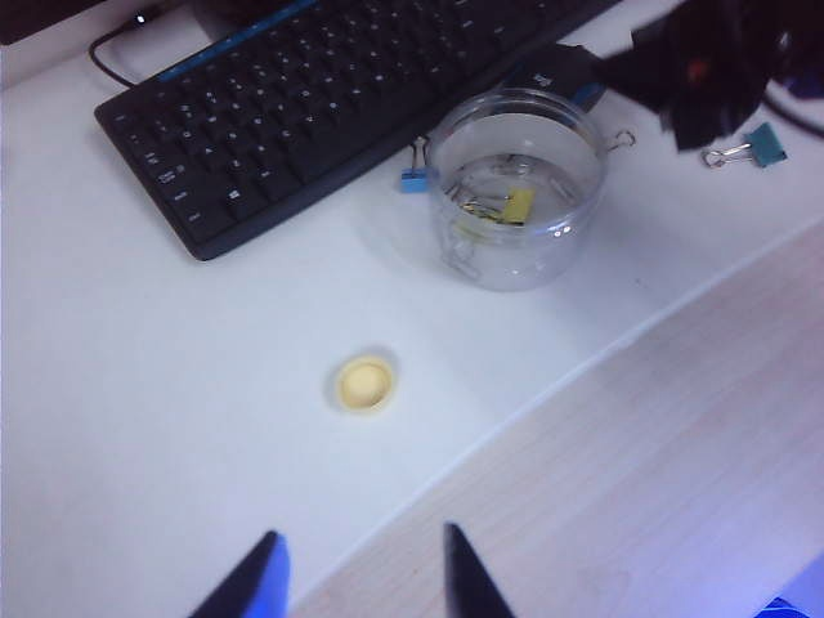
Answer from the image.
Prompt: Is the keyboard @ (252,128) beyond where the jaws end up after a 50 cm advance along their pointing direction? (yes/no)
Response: No

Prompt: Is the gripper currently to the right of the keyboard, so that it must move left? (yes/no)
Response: Yes

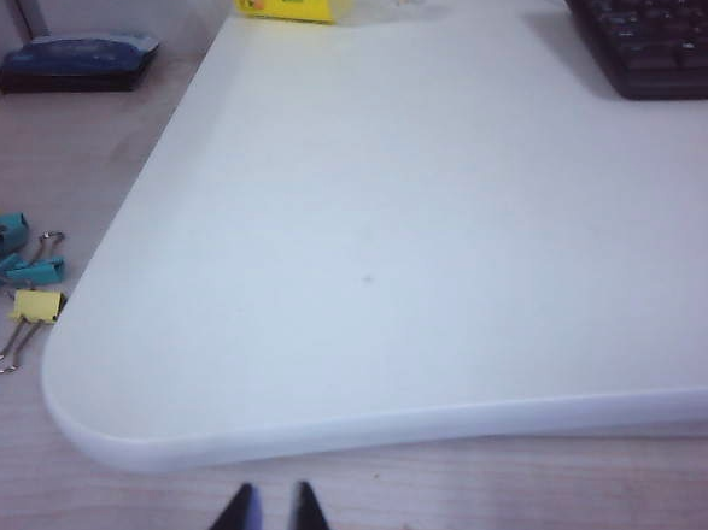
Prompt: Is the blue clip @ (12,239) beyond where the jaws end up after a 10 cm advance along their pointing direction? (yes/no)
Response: Yes

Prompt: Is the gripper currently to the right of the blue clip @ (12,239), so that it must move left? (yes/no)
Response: Yes

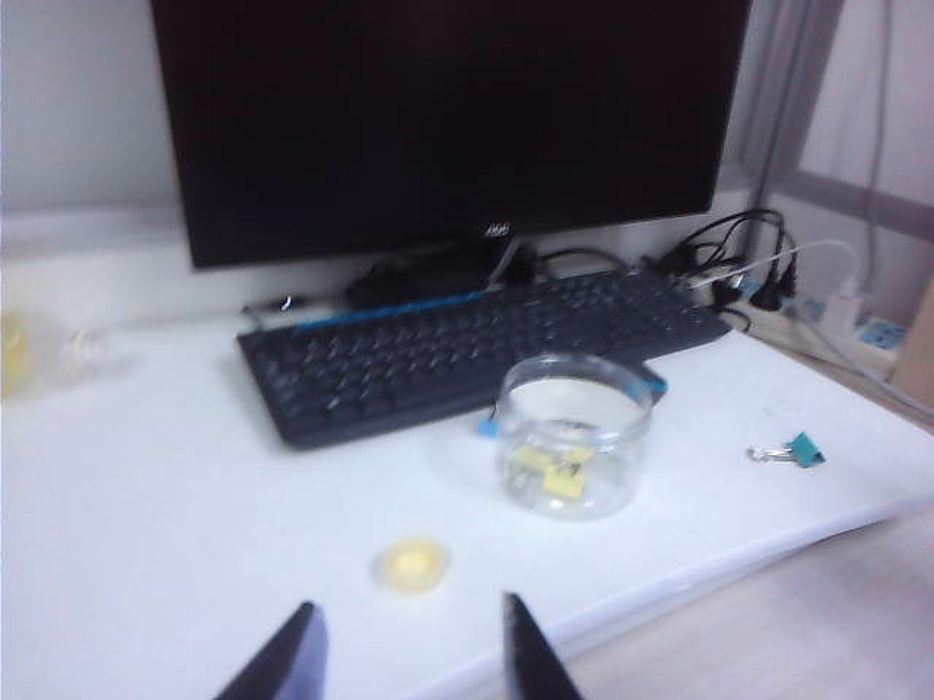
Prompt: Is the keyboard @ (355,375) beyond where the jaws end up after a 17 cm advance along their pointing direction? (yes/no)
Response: Yes

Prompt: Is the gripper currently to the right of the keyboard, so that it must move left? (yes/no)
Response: Yes

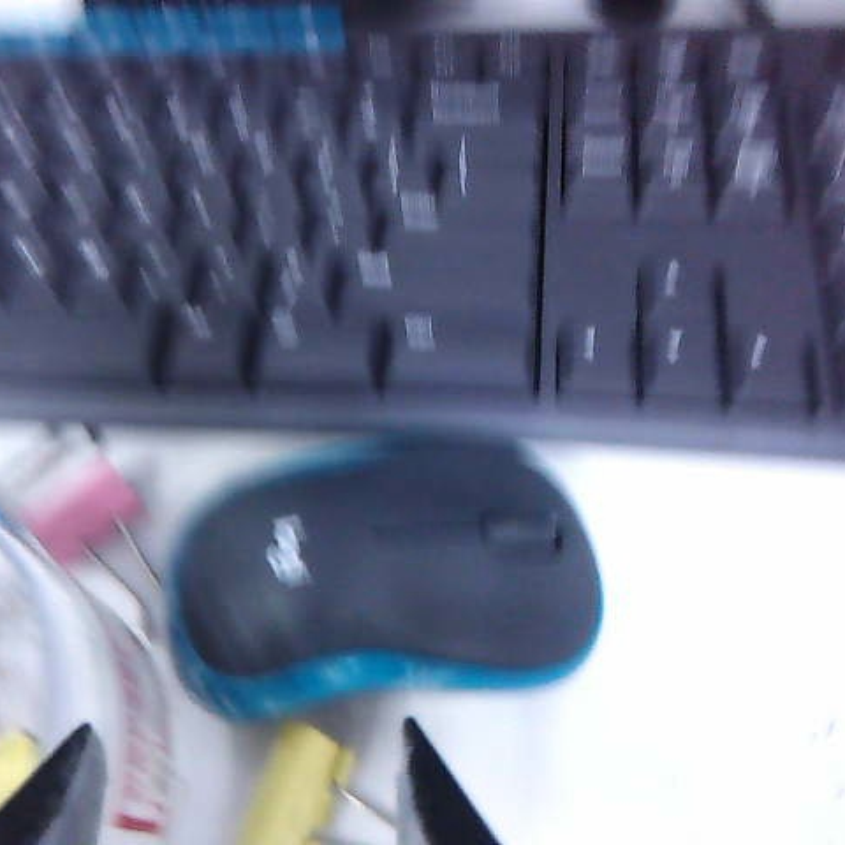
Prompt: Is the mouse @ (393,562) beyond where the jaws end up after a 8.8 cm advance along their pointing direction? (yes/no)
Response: No

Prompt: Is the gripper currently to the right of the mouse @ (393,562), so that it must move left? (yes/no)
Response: No

